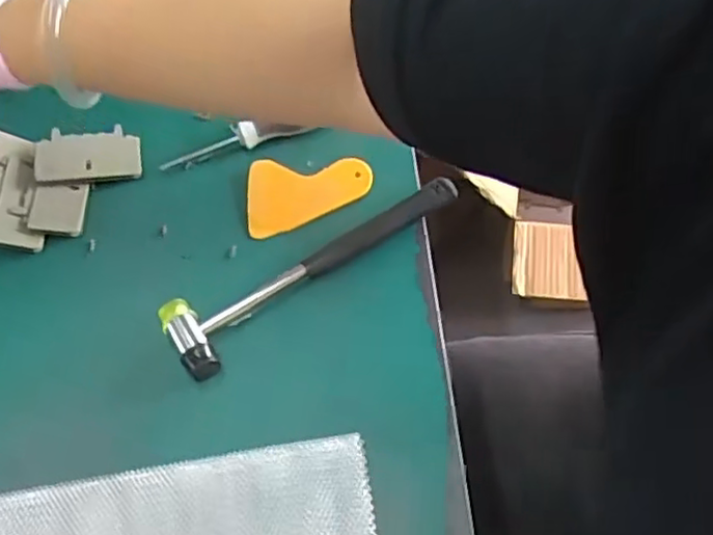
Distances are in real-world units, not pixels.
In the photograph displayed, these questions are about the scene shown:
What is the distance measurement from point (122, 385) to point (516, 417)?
0.358m

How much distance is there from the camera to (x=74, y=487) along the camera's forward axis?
18.27 inches

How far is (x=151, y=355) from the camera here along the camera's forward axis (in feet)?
1.727

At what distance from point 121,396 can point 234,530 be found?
0.453 ft

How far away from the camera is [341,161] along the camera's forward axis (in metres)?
0.571

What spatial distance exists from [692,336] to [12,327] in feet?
1.550

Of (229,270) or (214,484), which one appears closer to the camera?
(214,484)

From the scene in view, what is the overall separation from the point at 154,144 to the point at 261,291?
0.608 ft

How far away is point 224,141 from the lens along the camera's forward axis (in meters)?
0.592

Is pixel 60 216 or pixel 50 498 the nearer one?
pixel 50 498

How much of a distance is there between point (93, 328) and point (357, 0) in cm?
33.1

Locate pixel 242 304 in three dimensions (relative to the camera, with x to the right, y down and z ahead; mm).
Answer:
(-85, 28, 515)

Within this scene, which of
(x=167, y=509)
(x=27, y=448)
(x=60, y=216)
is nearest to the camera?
(x=167, y=509)

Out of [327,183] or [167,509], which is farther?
[327,183]

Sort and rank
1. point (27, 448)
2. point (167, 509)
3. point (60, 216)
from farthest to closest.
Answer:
1. point (60, 216)
2. point (27, 448)
3. point (167, 509)

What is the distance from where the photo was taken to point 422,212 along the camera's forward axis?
55.4 centimetres

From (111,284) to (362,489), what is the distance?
0.261 metres

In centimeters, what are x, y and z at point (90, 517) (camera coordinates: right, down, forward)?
(-17.5, 16.5, 45.2)

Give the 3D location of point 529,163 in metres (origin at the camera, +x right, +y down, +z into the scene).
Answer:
(0.085, -0.051, 0.347)

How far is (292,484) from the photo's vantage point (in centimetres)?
45.5

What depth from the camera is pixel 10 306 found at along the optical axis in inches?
21.32

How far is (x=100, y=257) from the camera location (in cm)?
56.3

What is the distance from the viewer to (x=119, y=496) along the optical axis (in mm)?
458
